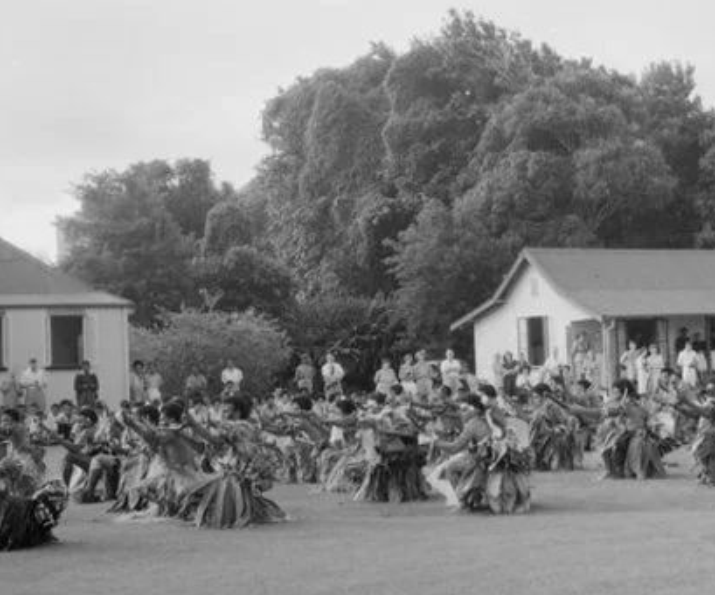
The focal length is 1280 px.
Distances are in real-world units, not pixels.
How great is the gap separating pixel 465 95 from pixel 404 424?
11.7ft

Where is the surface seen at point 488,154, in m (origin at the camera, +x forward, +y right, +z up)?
(5.72, 0.59, 0.64)

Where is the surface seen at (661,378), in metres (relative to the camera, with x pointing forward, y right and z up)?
(7.35, 1.76, -0.47)

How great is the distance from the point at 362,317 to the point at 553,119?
1.29m

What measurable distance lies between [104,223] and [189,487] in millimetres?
3656

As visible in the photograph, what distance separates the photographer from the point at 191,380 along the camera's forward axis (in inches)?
254

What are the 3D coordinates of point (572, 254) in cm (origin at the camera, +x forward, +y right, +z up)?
(580, 98, 19)

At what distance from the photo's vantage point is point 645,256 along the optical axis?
5905 millimetres

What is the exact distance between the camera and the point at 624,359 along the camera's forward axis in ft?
23.9

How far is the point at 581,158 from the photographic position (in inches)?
223

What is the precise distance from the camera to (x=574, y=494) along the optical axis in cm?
999

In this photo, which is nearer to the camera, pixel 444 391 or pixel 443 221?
pixel 443 221

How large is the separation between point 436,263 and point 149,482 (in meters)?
3.82

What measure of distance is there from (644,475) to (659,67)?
245 inches

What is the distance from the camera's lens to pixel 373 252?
5.78 meters

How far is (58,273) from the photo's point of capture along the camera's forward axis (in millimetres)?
5629

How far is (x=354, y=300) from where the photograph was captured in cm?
590

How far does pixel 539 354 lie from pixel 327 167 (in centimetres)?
162

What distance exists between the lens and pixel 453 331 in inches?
238

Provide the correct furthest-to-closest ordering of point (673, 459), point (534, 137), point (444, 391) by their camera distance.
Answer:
point (673, 459), point (444, 391), point (534, 137)

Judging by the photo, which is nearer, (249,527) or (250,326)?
(250,326)

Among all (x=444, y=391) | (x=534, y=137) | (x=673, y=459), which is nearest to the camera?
(x=534, y=137)

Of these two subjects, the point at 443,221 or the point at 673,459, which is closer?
the point at 443,221
